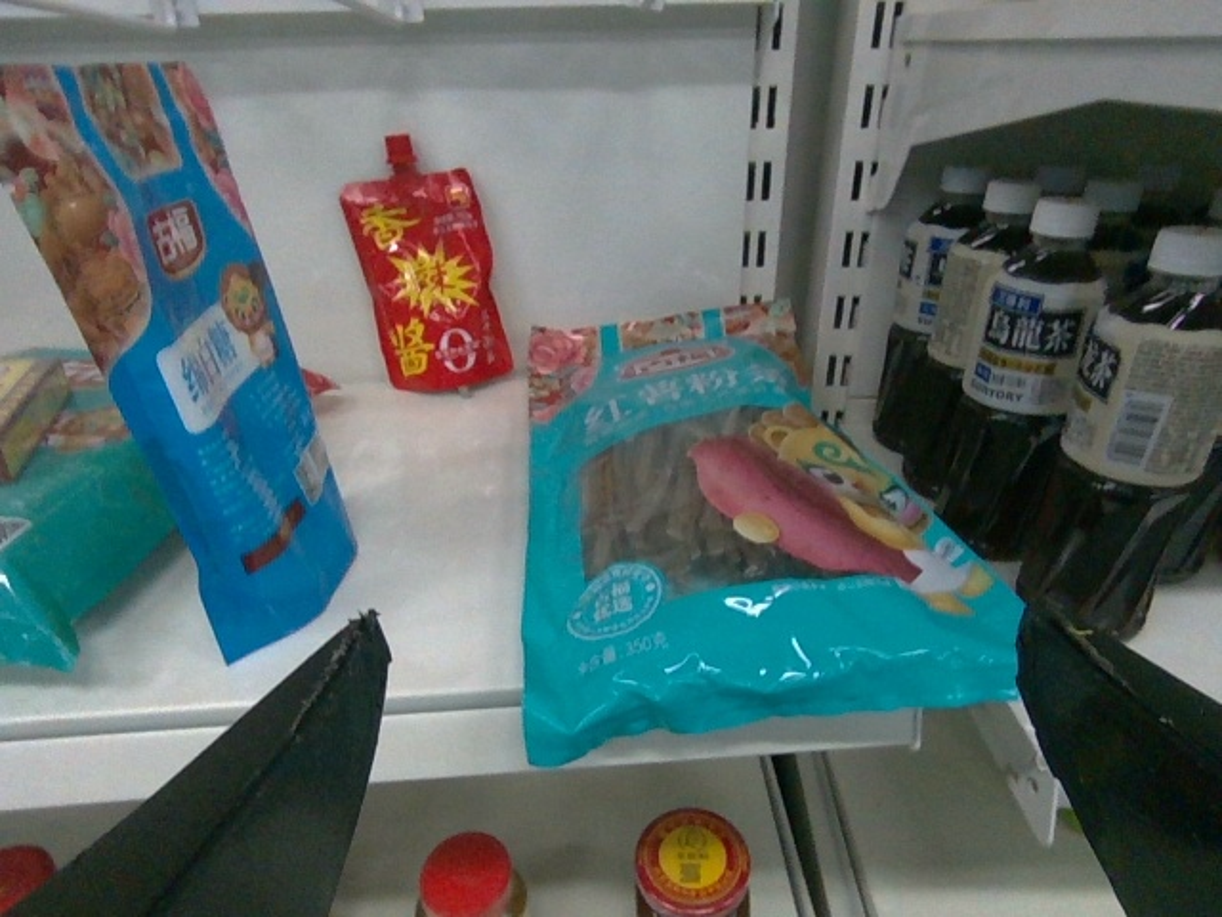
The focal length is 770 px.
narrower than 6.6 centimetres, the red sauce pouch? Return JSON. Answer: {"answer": false}
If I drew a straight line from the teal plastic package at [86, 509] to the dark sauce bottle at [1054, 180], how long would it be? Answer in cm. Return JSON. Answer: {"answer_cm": 55.5}
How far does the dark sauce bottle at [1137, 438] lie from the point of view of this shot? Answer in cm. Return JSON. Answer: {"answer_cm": 34.2}
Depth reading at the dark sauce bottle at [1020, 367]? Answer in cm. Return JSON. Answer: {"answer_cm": 41.0}
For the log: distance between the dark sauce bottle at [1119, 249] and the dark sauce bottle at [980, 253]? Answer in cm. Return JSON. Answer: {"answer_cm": 8.5}
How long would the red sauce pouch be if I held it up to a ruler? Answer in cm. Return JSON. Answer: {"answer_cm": 17.6}
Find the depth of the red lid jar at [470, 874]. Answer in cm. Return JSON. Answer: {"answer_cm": 40.5}
